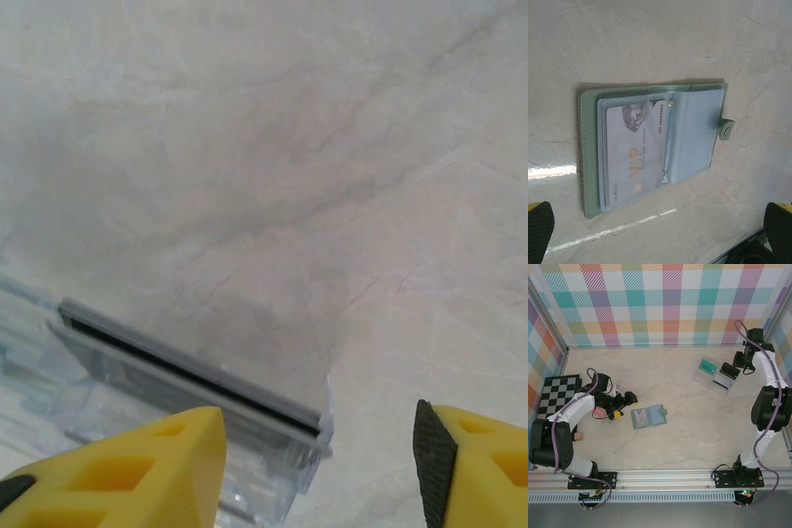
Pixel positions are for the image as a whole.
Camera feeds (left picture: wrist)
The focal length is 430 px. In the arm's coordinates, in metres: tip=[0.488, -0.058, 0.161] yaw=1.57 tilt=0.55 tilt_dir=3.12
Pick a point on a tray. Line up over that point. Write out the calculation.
Tray: pixel (265, 473)
Where the gripper would land: (317, 354)
Gap right in the image ~ -0.029 m
Gap up in the image ~ -0.065 m
Image right, in the arm's axes = (cos(yaw), sin(yaw)) = (cos(1.57), sin(1.57)) = (0.001, 1.000)
Image up, in the arm's axes = (-sin(yaw), cos(yaw)) = (-1.000, 0.001)
Move = gap right * image right + gap up * image up = -0.029 * (0.001, 1.000) + (-0.065) * (-1.000, 0.001) = (0.065, -0.029) m
New position = tip + move = (0.488, -0.058) + (0.065, -0.029) = (0.553, -0.087) m
Distance to move = sqrt(0.065**2 + (-0.029)**2) = 0.071 m
Lined up already (within 0.02 m)? 0.071 >= 0.02, so no
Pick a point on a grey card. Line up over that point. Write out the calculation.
Grey card: pixel (190, 374)
Where the gripper would land: (317, 354)
Gap right in the image ~ -0.039 m
Gap up in the image ~ 0.006 m (as if seen from straight overhead; perspective puts the point's pixel below the landing spot)
Image right, in the arm's axes = (cos(yaw), sin(yaw)) = (cos(1.57), sin(1.57)) = (0.001, 1.000)
Image up, in the arm's axes = (-sin(yaw), cos(yaw)) = (-1.000, 0.001)
Move = gap right * image right + gap up * image up = -0.039 * (0.001, 1.000) + 0.006 * (-1.000, 0.001) = (-0.006, -0.039) m
New position = tip + move = (0.488, -0.058) + (-0.006, -0.039) = (0.482, -0.097) m
Distance to move = sqrt((-0.006)**2 + (-0.039)**2) = 0.039 m
Lined up already (within 0.02 m)? 0.039 >= 0.02, so no
